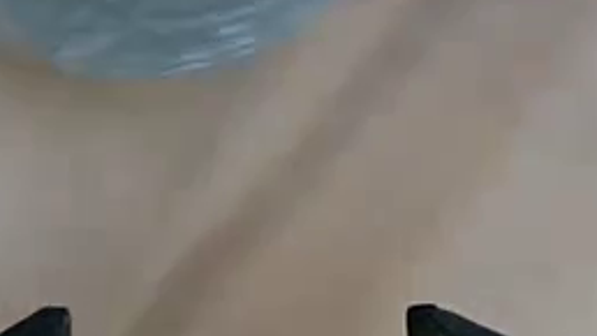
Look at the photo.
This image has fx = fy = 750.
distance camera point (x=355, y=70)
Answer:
163 mm
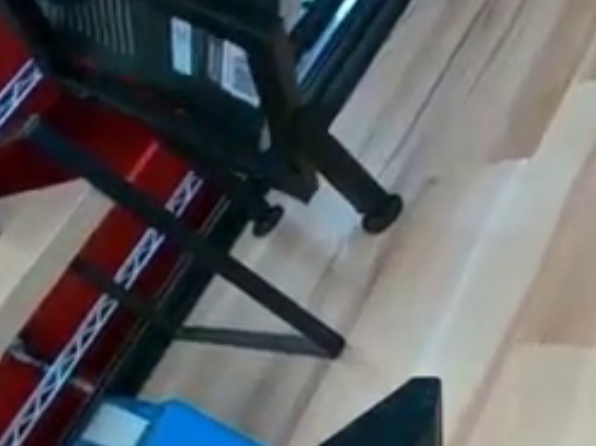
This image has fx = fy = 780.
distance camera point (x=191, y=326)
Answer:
587 mm
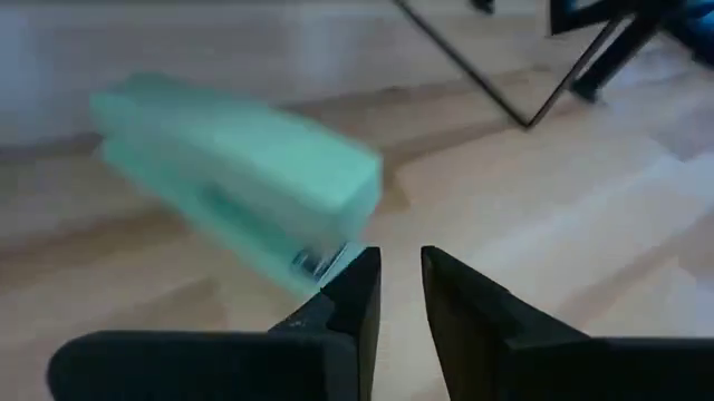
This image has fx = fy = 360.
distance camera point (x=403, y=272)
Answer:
171 mm
